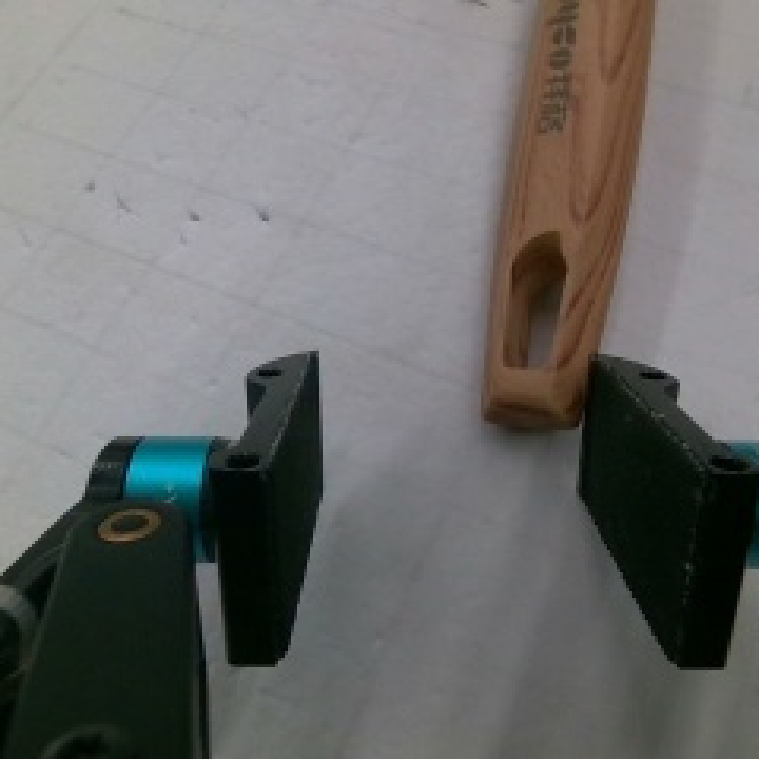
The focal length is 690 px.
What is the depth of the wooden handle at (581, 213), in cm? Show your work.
True size ≈ 2.0 cm
Edge pixels: (507, 203), (623, 220)
Apparent size = √((623 − 507)² + (220 − 203)²) = 117 px
Distance from the camera = focal length × true size / apparent size = 690 × 2.0 / 117 = 11.8 cm
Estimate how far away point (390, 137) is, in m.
0.144
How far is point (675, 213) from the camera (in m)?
0.131
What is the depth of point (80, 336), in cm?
13.0
